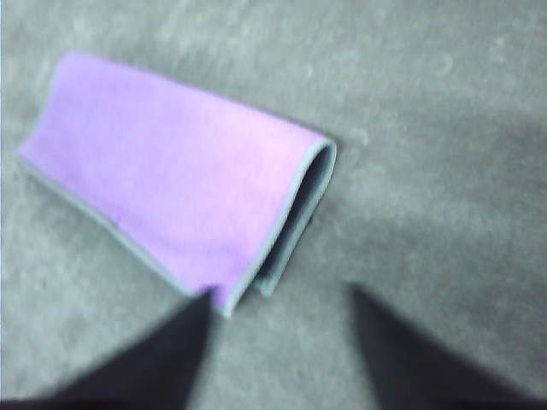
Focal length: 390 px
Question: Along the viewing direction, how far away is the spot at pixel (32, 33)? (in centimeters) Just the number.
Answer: 39.6

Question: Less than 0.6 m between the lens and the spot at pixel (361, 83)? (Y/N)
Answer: Y.

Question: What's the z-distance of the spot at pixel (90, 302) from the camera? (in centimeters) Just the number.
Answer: 26.2

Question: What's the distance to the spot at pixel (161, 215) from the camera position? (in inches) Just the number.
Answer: 9.9

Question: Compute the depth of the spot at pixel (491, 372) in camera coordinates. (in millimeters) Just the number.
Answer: 170

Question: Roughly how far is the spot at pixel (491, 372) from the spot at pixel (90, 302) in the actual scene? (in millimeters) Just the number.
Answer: 239

